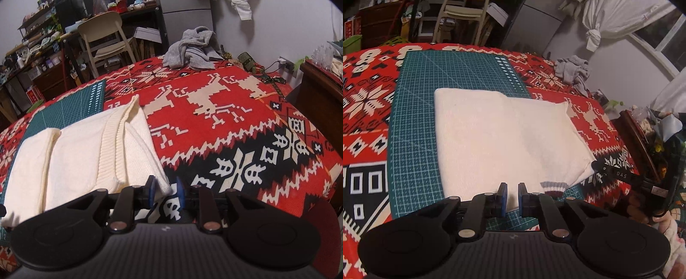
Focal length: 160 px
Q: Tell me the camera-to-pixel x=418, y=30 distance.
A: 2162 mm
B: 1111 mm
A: B
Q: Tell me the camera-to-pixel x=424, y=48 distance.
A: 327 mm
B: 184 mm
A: A
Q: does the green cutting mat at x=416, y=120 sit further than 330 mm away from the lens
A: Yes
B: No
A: B
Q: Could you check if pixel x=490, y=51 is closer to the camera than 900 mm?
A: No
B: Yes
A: B
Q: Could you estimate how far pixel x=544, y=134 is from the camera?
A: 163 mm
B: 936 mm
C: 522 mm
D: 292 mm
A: D
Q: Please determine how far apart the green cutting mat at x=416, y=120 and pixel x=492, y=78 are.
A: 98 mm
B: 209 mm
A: B
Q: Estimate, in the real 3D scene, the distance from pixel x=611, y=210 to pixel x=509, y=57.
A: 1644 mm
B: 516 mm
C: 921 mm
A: B
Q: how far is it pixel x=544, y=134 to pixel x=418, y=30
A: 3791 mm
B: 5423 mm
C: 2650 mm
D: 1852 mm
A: D
